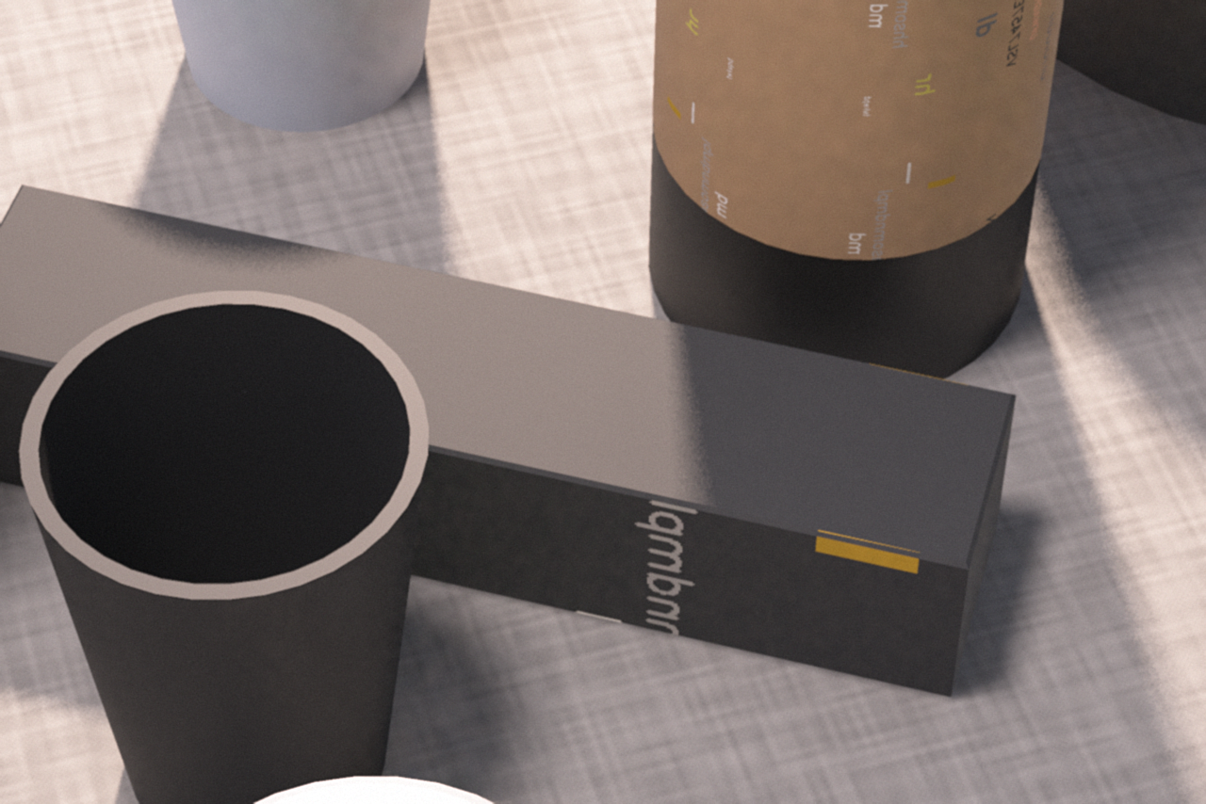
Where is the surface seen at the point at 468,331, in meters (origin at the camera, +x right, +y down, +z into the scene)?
(-0.025, -0.013, 0.666)

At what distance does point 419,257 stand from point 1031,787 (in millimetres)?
172

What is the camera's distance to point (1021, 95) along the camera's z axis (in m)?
0.67

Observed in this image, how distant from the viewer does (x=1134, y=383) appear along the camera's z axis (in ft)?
2.34

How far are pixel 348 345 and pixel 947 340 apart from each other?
149 mm

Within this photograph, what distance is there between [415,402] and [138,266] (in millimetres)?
105

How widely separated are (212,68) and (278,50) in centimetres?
2.1

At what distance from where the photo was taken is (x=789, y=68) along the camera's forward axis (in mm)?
645

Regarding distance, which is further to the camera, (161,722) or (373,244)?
(373,244)

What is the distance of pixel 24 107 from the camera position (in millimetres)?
760

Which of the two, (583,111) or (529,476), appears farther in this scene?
(583,111)

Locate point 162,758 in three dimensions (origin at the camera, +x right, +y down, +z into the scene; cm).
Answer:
(-7.4, 6.0, 61.2)

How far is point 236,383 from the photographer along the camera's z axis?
0.62 meters

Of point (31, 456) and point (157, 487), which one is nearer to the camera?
point (31, 456)

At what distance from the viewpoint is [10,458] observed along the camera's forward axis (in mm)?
684

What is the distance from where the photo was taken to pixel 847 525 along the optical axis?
637 mm

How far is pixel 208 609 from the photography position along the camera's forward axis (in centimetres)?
56.6

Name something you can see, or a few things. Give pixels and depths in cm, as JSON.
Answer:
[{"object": "cup", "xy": [228, 495], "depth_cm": 63.4}]
